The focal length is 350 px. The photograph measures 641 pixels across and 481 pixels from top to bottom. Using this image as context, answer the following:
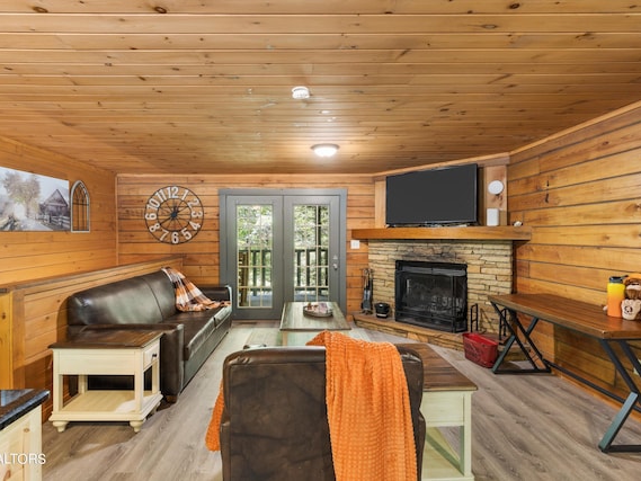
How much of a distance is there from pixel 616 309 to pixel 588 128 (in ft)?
4.96

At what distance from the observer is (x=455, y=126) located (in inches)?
120

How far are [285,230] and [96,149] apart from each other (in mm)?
2582

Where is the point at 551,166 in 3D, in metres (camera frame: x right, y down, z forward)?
(2.21, -0.71, 3.43)

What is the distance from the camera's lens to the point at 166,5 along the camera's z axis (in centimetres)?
140

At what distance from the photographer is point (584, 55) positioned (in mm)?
1882

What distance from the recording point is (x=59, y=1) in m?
1.36

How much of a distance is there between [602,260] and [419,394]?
7.80ft

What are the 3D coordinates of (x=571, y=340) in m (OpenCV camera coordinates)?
(2.27, 0.91, 3.25)

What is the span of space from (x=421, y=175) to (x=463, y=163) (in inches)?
19.8

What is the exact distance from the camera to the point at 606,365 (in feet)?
9.48

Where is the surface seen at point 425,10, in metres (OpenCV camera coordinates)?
(0.44, -0.97, 1.48)

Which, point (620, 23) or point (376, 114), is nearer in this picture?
point (620, 23)

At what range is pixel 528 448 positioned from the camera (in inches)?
88.5

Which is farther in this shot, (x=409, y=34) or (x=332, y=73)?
(x=332, y=73)

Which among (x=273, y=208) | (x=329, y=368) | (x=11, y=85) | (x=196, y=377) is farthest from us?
(x=273, y=208)

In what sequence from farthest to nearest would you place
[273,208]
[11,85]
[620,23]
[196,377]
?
[273,208] → [196,377] → [11,85] → [620,23]

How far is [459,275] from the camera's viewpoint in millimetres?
4319

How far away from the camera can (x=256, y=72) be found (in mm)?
1976

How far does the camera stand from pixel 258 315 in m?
5.23

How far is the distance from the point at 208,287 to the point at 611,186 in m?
4.32

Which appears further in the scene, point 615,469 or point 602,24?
point 615,469

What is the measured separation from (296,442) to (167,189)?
456cm
